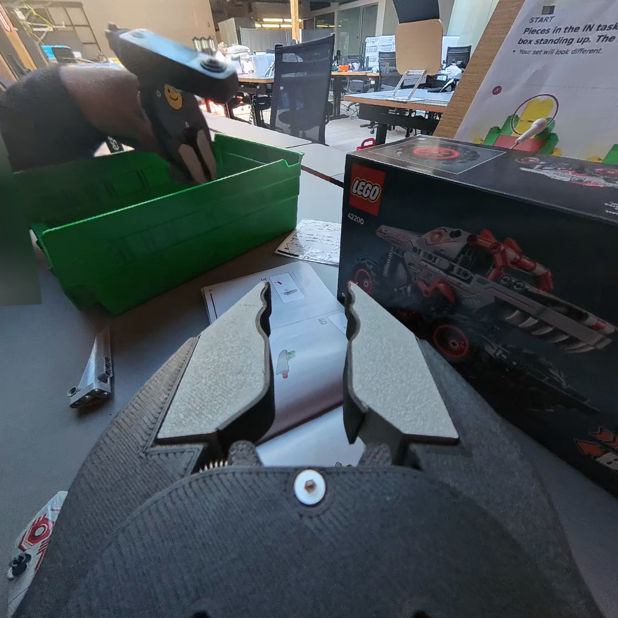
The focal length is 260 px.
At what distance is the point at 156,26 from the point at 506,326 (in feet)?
24.612

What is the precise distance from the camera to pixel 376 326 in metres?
0.100

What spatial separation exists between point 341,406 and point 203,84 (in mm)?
329

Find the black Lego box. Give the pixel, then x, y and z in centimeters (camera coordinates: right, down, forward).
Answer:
(468, 267), at (9.5, -2.4, 15.4)

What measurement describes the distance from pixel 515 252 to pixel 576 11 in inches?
8.95

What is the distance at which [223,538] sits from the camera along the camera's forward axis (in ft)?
0.142

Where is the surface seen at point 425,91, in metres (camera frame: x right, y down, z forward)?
(0.880, -1.642, 1.956)

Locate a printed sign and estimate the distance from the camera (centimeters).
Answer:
(551, 83), 20.7 centimeters

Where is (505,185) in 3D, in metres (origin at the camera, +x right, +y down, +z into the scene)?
(0.102, -0.064, 0.134)

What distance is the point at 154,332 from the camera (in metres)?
0.257

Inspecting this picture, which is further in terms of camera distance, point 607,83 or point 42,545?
point 607,83

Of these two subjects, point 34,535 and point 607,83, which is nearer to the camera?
point 34,535

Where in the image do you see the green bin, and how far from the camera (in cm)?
(167, 241), 25.9 cm

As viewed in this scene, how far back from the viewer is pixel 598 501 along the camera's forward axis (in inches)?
5.93

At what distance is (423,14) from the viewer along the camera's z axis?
1.395 meters

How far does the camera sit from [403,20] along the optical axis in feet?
4.914

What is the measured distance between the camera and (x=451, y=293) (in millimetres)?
171

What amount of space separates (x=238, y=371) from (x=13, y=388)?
266mm

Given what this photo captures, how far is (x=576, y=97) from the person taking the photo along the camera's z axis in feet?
0.654

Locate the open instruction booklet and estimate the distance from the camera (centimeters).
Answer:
[301,337], 22.5 centimeters

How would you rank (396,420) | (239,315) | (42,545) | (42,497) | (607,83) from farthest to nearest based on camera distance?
1. (607,83)
2. (42,497)
3. (42,545)
4. (239,315)
5. (396,420)
